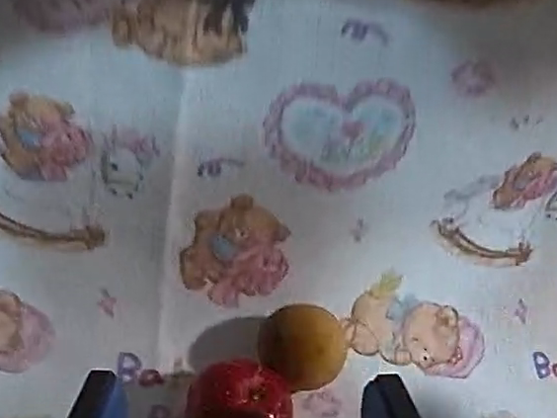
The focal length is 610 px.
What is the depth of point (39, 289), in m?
0.162
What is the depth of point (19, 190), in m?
0.146
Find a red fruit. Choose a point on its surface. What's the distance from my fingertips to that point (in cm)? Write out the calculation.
Where the fingertips would meet: at (237, 388), depth ≈ 13.1 cm
Red fruit: at (238, 401), depth ≈ 14.0 cm
Forward = object depth − fingertip depth = 14.0 − 13.1 = 0.9 cm
Right of the fingertips ≈ 0.0 cm
Down from the fingertips ≈ 0.6 cm
Distance = √(forward² + right² + down²) = √(0.9² + 0.0² + 0.6²) = 1.1 cm
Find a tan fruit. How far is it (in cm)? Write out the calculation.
Pixel: (298, 339)
Edge pixels: (271, 315), (338, 375)
Apparent span = √((338 − 271)² + (375 − 315)²) = 90 px
True span ≈ 2.4 cm
Distance from the camera = focal length × true span ÷ apparent span = 610 × 2.4 ÷ 90 = 16.3 cm
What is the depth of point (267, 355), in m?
0.157
